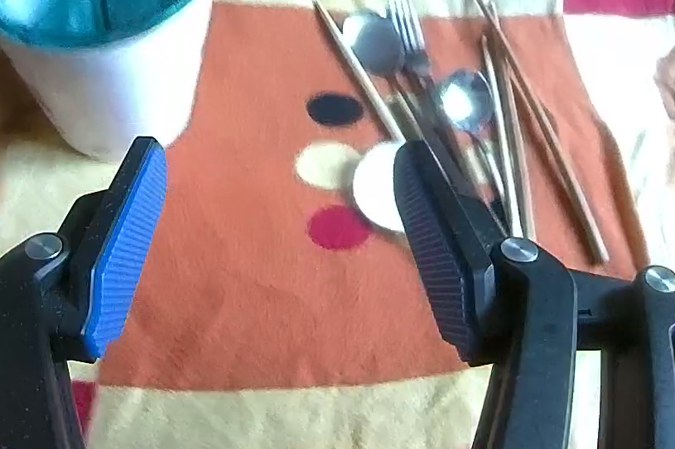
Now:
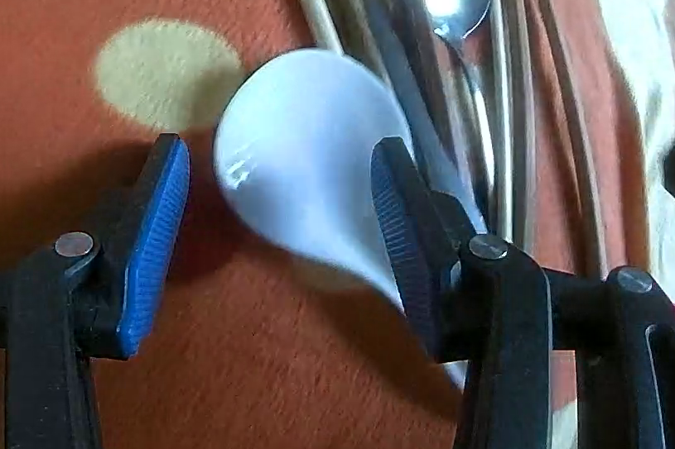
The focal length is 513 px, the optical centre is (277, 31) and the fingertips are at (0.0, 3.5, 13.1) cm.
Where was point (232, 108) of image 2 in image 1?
[356, 174]
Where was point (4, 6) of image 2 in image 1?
[247, 145]
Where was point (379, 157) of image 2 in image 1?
[408, 162]
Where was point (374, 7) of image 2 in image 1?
[424, 123]
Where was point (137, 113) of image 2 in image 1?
[318, 183]
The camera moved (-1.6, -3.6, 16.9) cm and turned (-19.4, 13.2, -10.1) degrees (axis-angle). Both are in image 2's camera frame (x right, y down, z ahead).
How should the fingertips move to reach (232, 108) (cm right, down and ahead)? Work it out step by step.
In image 1: (356, 174)
Lens distortion: too large to triangulate
Depth by eye ≈ 13.0 cm
Right of the camera = (x − centre x) × depth / focal length = (232 − 277) × 13.0 / 513 = -1.1 cm
Down from the camera = (y − centre y) × depth / focal length = (108 − 31) × 13.0 / 513 = 2.0 cm
Offset = (right, down, depth) − fingertips = (-1.1, 2.0, 13.0) − (0.0, 3.5, 13.1) = (-1.1, -1.5, -0.1) cm
Between the fingers? maybe
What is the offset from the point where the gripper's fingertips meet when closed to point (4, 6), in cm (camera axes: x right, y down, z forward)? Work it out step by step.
In image 1: (247, 145)
Lens distortion: too large to triangulate
Depth by eye ≈ 12.2 cm
Right of the camera ≈ -7.2 cm
Down from the camera ≈ -0.7 cm
Offset = (right, down, depth) − fingertips = (-7.2, -0.7, 12.2) − (0.0, 3.5, 13.1) = (-7.2, -4.2, -0.9) cm
Between the fingers? no
